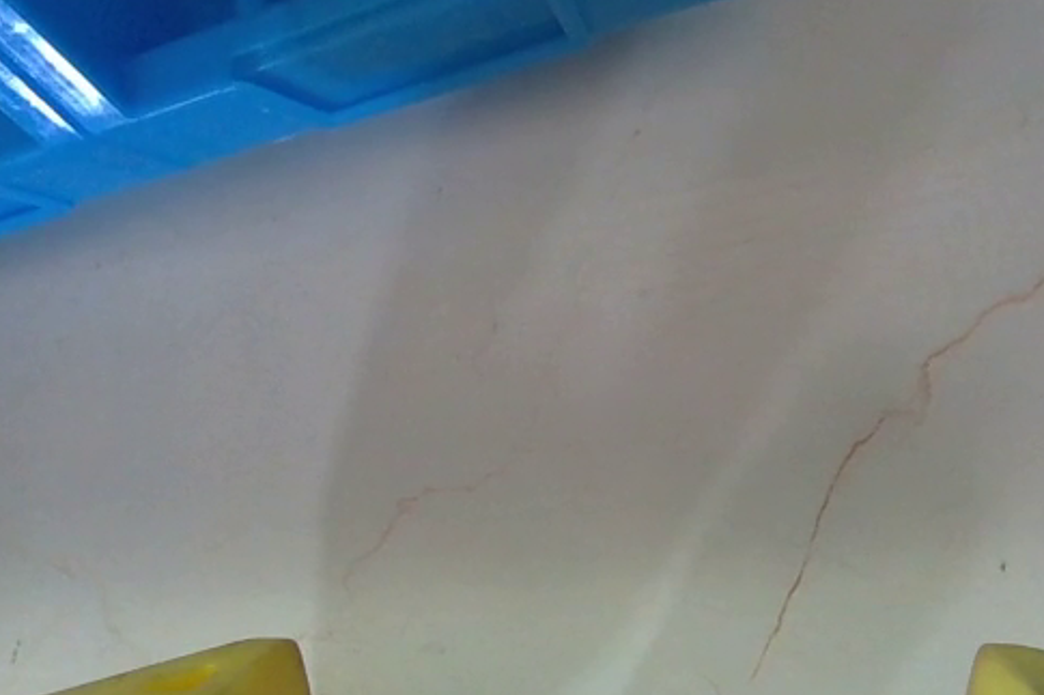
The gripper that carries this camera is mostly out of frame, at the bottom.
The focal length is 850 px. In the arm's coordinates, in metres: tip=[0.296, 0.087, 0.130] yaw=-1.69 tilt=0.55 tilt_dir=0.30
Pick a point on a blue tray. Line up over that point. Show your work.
Blue tray: at (136, 41)
Spot straight below the gripper: (751, 530)
Error right in the picture ≈ -0.131 m
Error up in the picture ≈ 0.112 m
Picture right, in the arm's axes = (cos(yaw), sin(yaw)) = (cos(-1.69), sin(-1.69)) = (-0.119, -0.993)
Picture up, in the arm's axes = (-sin(yaw), cos(yaw)) = (0.993, -0.119)
Move = error right × picture right + error up × picture up = -0.131 × (-0.119, -0.993) + 0.112 × (0.993, -0.119) = (0.127, 0.117) m
Goal = tip + move = (0.296, 0.087) + (0.127, 0.117) = (0.423, 0.204) m
Distance to move = √(0.127² + 0.117²) = 0.173 m
Lined up before moving (within 0.02 m)? 0.173 ≥ 0.02, so no
